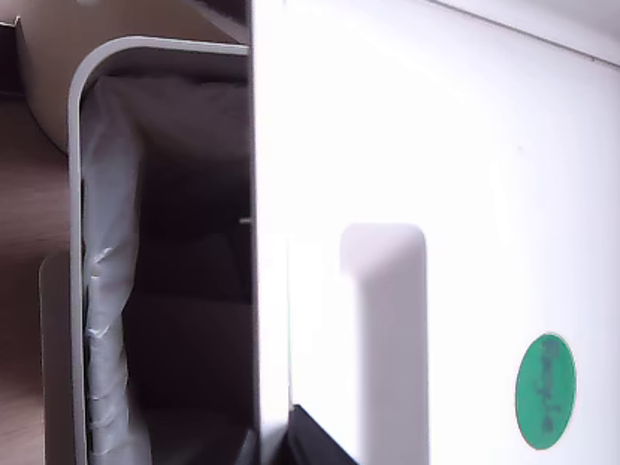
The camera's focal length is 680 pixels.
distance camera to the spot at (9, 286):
82 cm.
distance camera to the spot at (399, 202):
16 cm.
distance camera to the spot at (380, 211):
15 cm.
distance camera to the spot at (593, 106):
21 cm.
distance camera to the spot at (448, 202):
17 cm.
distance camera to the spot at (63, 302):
25 cm.
